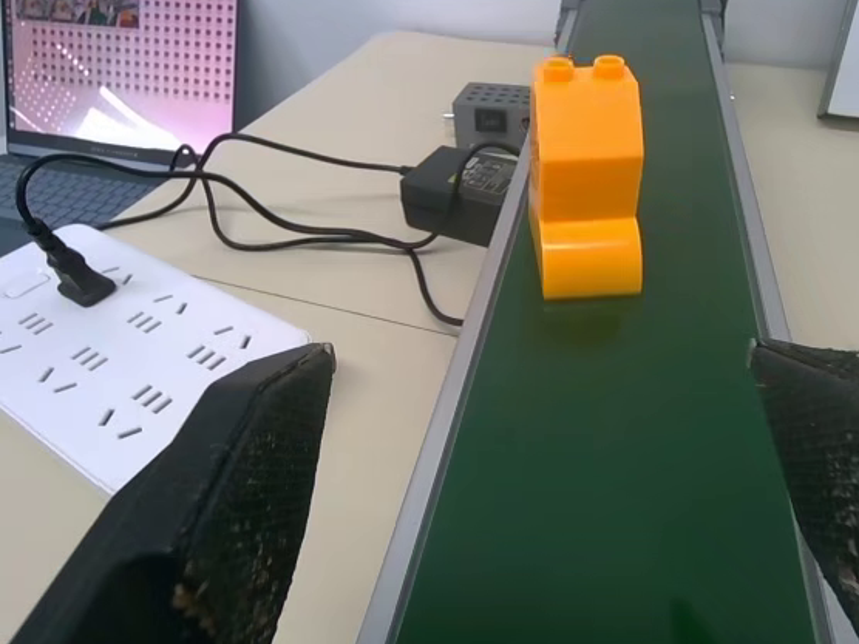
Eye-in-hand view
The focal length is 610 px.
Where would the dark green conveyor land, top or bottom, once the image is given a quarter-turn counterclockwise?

top

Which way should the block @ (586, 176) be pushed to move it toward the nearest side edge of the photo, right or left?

right

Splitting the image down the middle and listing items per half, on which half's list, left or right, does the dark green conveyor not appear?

left

